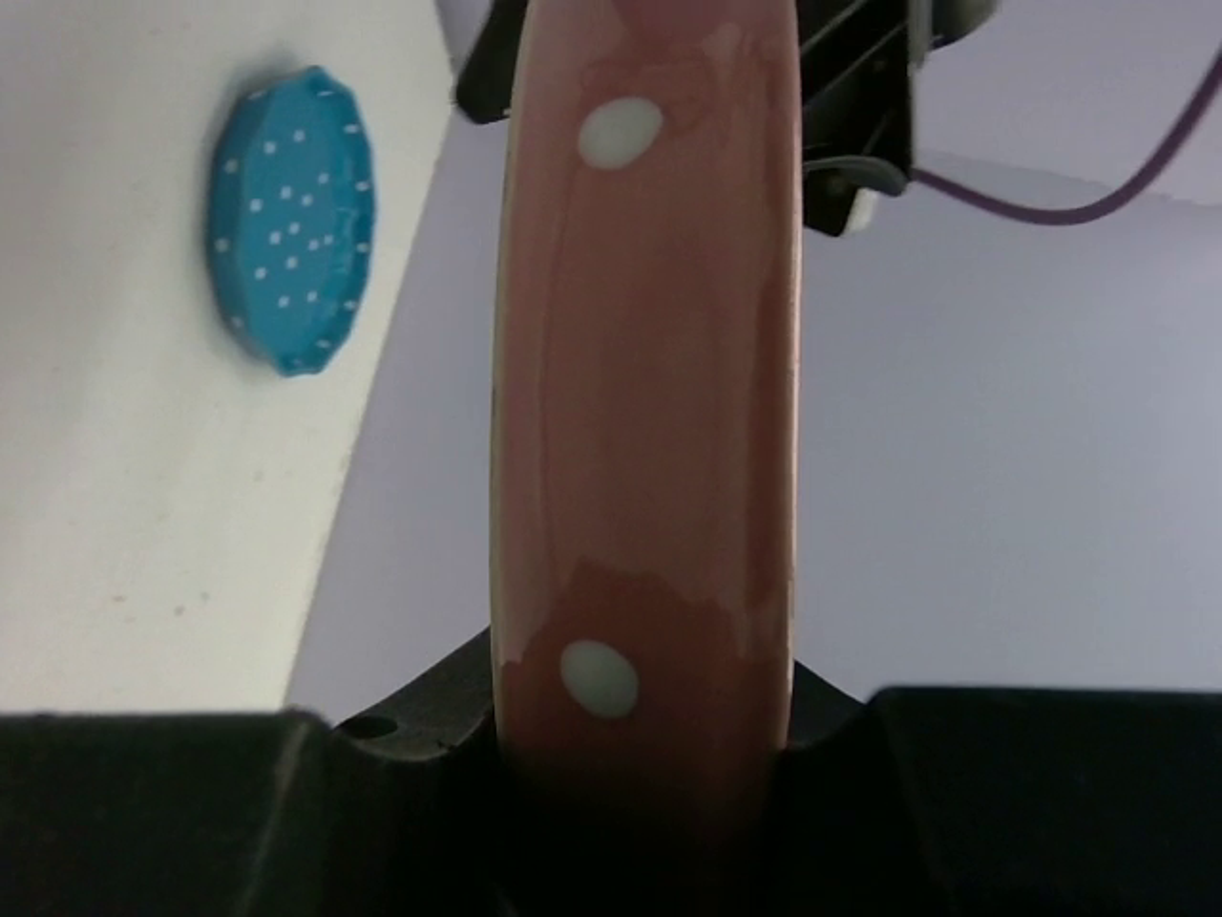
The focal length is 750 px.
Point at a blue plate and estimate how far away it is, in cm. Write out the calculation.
Pixel: (291, 209)
Opposite edges: (292, 77), (292, 375)
Apparent size = 375 − 77 = 298 px
Physical size ≈ 18.2 cm
Distance = focal length × physical size ÷ apparent size = 750 × 18.2 ÷ 298 = 45.8 cm
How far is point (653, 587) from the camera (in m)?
0.064
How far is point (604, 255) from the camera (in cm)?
6.5
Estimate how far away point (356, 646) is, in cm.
66.0
